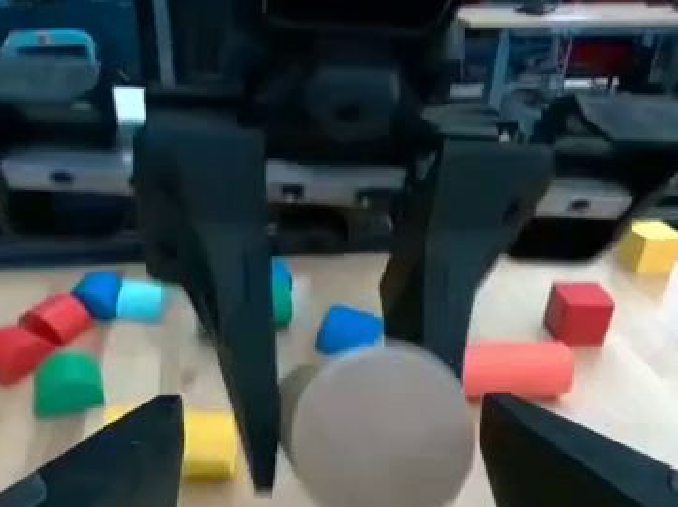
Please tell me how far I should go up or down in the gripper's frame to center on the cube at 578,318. The gripper should go 8.0 centimetres down.
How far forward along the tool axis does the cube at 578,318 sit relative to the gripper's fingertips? Around 25.4 centimetres to go.
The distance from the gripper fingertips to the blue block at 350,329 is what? About 26.6 centimetres from the blue block at 350,329.
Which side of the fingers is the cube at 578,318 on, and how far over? About 17.6 centimetres right.
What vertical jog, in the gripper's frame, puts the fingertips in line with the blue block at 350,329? It's 8.5 centimetres down.
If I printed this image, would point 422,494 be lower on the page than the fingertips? Yes.
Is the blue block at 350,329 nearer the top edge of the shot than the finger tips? Yes.
